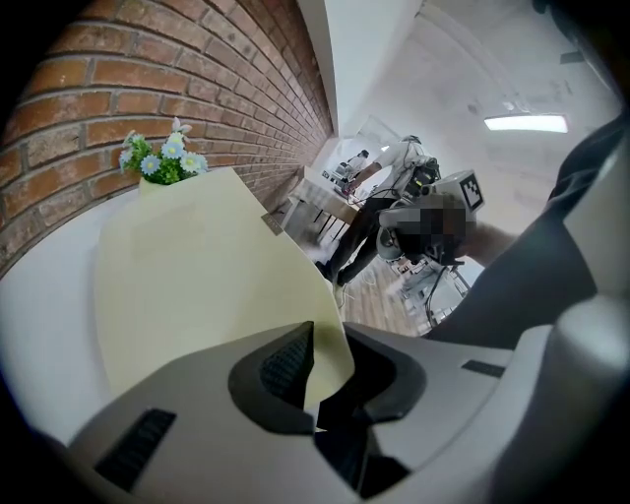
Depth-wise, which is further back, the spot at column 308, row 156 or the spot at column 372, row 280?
The spot at column 372, row 280.

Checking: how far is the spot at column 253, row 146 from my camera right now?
Approx. 0.66 metres.

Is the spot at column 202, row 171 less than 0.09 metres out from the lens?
No.

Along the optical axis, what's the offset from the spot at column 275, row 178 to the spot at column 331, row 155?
Approx. 1.14 metres.

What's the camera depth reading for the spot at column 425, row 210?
Approx. 0.18 metres.

